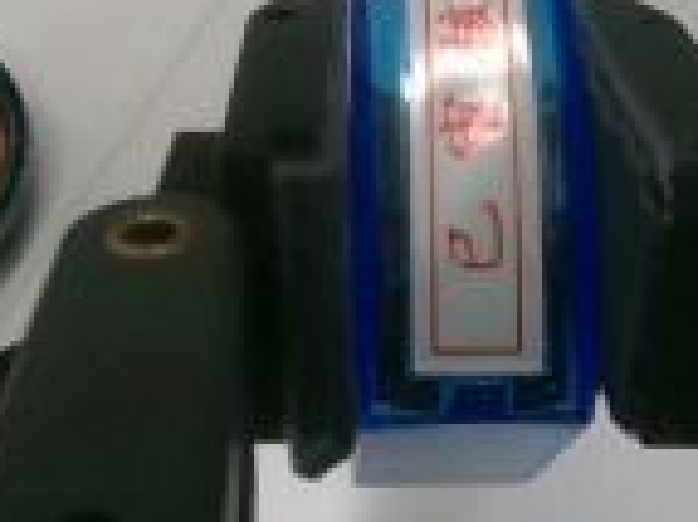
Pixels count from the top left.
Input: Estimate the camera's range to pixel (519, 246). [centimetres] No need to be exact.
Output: 8 centimetres
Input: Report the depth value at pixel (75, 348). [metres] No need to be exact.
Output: 0.07 metres
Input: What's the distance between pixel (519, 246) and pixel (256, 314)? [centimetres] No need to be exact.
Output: 2 centimetres
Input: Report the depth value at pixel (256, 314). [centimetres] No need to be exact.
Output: 8 centimetres
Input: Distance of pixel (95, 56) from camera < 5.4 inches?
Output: no
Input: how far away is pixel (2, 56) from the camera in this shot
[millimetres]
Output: 226 millimetres
